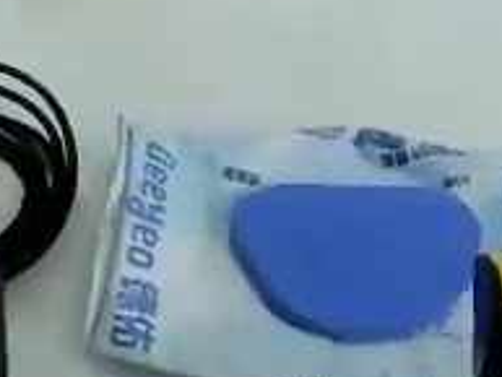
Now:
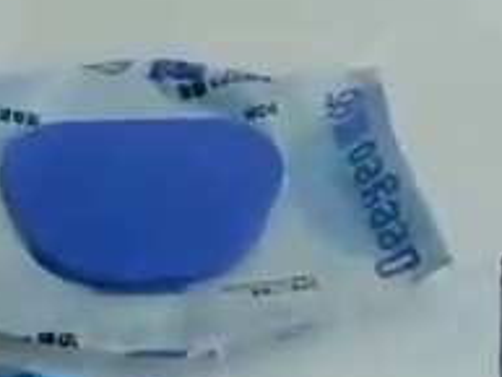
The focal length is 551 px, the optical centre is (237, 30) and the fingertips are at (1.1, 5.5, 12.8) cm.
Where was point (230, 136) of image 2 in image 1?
[433, 203]
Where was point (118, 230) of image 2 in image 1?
[347, 286]
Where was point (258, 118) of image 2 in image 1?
[455, 187]
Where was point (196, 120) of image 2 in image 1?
[402, 188]
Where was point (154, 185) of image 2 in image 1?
[381, 248]
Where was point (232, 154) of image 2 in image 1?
[436, 219]
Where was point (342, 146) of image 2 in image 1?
out of view
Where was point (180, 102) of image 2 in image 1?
[385, 170]
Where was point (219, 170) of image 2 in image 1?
[426, 233]
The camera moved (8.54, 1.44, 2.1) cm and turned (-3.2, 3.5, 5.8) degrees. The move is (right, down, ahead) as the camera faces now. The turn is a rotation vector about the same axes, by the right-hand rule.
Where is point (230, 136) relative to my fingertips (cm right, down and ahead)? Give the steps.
Same point in image 1: (433, 203)
Lens distortion: too large to triangulate
Depth: about 21.3 cm
Right of the camera = (x - centre x) * depth / focal length = (230 - 237) * 21.3 / 551 = -0.3 cm
Down from the camera = (y - centre y) * depth / focal length = (136 - 30) * 21.3 / 551 = 4.1 cm
Offset = (right, down, depth) - fingertips = (-0.3, 4.1, 21.3) - (1.1, 5.5, 12.8) = (-1.4, -1.4, 8.5) cm
Would the fingertips close on that exact spot? no
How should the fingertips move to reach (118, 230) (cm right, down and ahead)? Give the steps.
Same point in image 1: (347, 286)
Lens distortion: too large to triangulate
Depth: about 18.0 cm
Right of the camera: about -4.2 cm
Down from the camera: about 7.0 cm
Offset = (right, down, depth) - fingertips = (-4.2, 7.0, 18.0) - (1.1, 5.5, 12.8) = (-5.3, 1.5, 5.2) cm
Would the fingertips close on that exact spot? no
